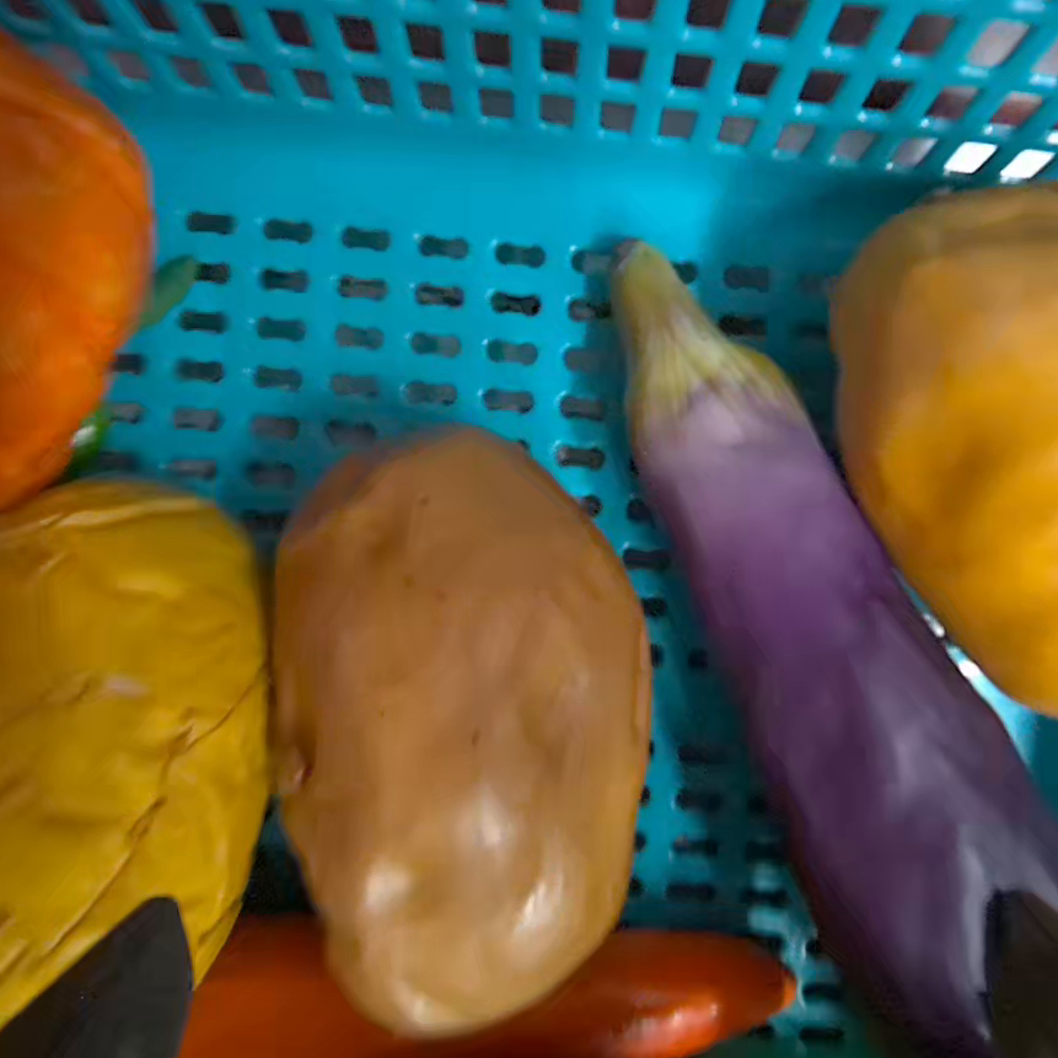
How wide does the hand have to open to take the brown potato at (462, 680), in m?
0.058

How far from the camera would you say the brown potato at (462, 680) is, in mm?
116

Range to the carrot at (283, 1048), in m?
0.136

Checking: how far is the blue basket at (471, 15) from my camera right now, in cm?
12.4

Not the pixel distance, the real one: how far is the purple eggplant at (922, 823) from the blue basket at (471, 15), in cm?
13.4

